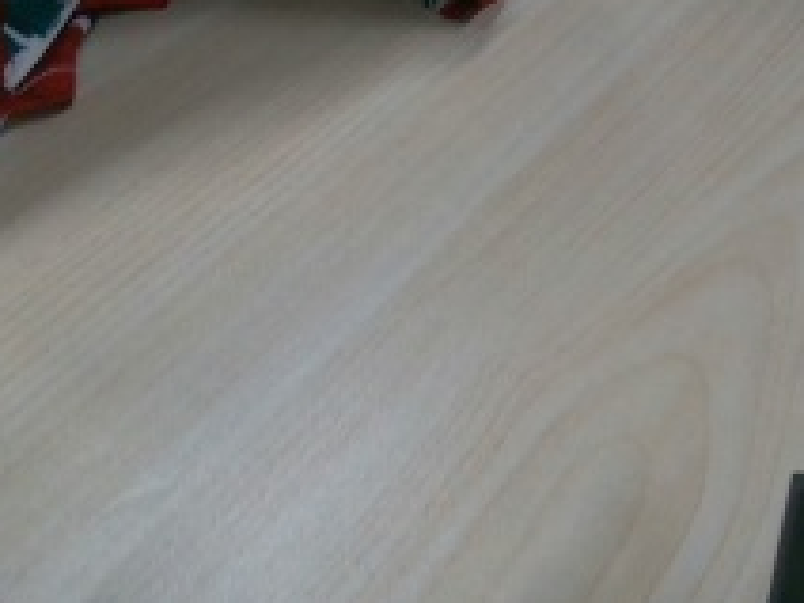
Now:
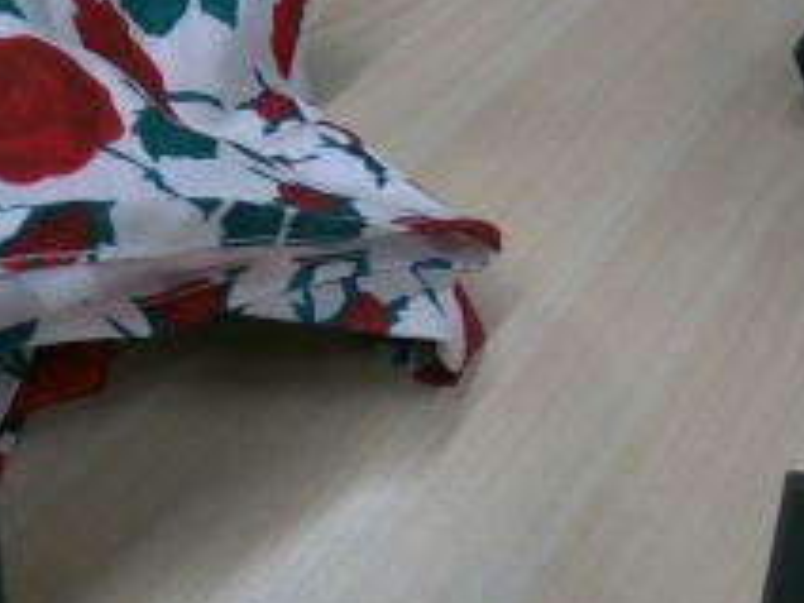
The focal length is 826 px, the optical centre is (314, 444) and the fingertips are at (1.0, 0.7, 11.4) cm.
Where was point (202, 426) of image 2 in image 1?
[254, 34]
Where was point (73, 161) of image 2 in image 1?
out of view
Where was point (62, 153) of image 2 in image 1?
out of view
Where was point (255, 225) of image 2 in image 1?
out of view
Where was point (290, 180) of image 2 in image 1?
out of view
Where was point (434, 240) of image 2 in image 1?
out of view
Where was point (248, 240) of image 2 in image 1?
out of view
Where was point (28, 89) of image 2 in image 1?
out of view
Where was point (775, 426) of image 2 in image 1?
[756, 66]
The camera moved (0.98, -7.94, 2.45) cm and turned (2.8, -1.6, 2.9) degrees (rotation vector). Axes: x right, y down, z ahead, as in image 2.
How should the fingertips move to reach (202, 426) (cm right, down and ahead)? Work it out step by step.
Match in image 1: (254, 34)
Lens distortion: small
With the camera's turn undone = (254, 34) rotated by (-2.8, 1.6, -2.9) degrees = (259, 87)
Parallax in y = 87 - 426 = -339 px
Pixels from centre = 87 - 444 = -357 px
Depth = (focal length * move down - pixels from centre * move ahead) / parallax = (826 * (-7.94) - (-357) * 2.45) / (-339) = (-6558.44 - (-874.65)) / (-339) = -5683.79 / (-339) = 16.8 cm
Right of the camera = (x - centre x) * depth / focal length = (202 - 314) * 16.8 / 826 = -2.3 cm
Down from the camera = (y - centre y) * depth / focal length = (426 - 444) * 16.8 / 826 = -0.4 cm
From the fingertips = (right, down, depth) - fingertips = (-2.3, -0.4, 16.8) - (1.0, 0.7, 11.4) = (-3.3, -1.1, 5.4) cm
Would closing now pinch that exact spot? no
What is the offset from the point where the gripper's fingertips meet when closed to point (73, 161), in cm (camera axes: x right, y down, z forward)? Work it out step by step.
Match in image 1: out of view, so can't triangulate
Estimated depth ~ 13.6 cm
Right of the camera = (x - centre x) * depth / focal length = (73 - 314) * 13.6 / 826 = -4.0 cm
Down from the camera = (y - centre y) * depth / focal length = (161 - 444) * 13.6 / 826 = -4.7 cm
From the fingertips = (right, down, depth) - fingertips = (-4.0, -4.7, 13.6) - (1.0, 0.7, 11.4) = (-5.0, -5.4, 2.2) cm
Would closing now pinch that exact spot? no
